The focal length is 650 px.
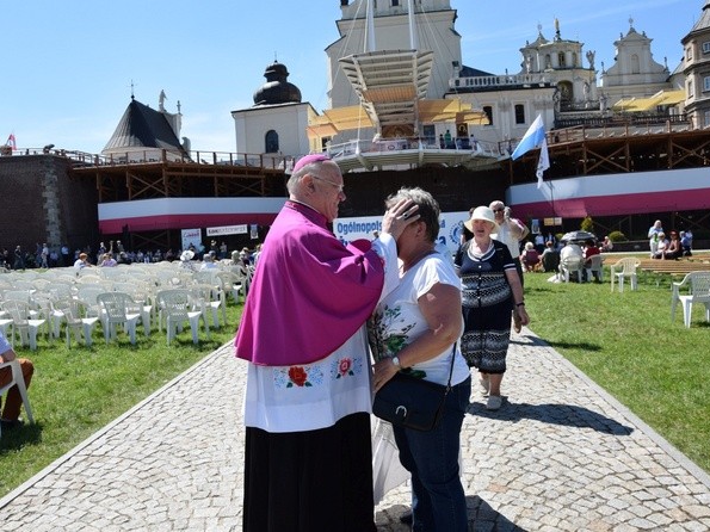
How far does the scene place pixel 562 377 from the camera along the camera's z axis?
7729 millimetres

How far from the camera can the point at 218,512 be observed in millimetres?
4298

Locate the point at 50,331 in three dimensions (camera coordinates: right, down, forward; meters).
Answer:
(-5.77, 1.23, 12.24)

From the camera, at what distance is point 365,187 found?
40867 mm

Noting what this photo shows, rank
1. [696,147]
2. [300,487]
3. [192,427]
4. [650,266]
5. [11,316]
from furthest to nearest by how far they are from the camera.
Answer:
1. [696,147]
2. [650,266]
3. [11,316]
4. [192,427]
5. [300,487]

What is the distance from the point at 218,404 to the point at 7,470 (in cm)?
230

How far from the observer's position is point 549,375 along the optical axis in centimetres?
788

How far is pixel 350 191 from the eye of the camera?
41.1 metres

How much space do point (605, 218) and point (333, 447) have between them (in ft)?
124

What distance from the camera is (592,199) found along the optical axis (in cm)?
3698

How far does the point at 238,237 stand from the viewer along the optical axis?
41788mm

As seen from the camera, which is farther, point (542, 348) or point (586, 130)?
point (586, 130)

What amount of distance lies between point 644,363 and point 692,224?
33949 millimetres

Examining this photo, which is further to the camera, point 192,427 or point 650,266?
point 650,266

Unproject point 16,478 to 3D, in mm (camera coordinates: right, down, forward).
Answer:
(-2691, 1691, 5124)

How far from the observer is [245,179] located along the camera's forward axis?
4335cm

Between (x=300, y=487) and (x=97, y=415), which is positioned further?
(x=97, y=415)

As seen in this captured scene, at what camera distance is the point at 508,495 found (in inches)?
171

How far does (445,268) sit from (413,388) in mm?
605

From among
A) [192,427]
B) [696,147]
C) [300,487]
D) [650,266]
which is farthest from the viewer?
[696,147]

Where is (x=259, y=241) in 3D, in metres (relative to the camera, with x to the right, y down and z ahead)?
(-6.07, -1.56, 41.32)

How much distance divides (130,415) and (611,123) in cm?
5075

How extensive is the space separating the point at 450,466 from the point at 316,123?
41.9 meters
